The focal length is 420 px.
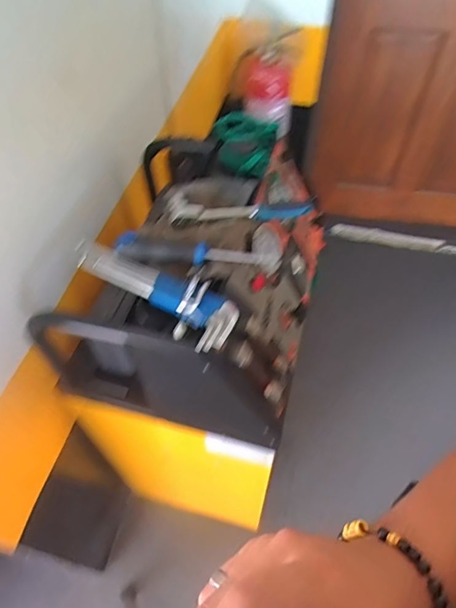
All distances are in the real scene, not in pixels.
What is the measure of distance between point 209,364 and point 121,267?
15.2 centimetres

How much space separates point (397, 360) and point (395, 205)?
73.2 cm

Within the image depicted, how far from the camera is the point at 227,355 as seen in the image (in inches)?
19.62

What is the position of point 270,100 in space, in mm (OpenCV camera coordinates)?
(131, -624, 1291)

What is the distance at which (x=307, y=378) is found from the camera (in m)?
2.107

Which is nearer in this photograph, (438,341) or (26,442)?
(26,442)

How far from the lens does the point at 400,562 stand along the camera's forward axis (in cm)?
23.3

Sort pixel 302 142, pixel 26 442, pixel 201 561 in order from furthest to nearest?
pixel 302 142, pixel 201 561, pixel 26 442

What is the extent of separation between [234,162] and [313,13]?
3.899 ft

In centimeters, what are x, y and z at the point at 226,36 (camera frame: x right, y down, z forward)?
(-0.5, -82.9, 130.5)

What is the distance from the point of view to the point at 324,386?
6.930 ft

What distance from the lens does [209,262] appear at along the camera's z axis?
0.503m

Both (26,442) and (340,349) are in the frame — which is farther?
(340,349)

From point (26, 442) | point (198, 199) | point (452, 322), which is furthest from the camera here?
point (452, 322)

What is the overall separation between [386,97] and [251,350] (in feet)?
4.813

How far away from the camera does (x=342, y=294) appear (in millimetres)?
1969

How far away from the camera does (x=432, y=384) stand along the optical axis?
2037 millimetres

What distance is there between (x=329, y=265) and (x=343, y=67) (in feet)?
2.598

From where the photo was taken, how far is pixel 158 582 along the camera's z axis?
40.27 inches

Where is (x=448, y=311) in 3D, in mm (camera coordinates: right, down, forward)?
(981, 34, 1876)

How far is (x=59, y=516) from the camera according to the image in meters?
1.148

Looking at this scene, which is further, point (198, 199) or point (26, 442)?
point (26, 442)

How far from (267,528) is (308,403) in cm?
103.5
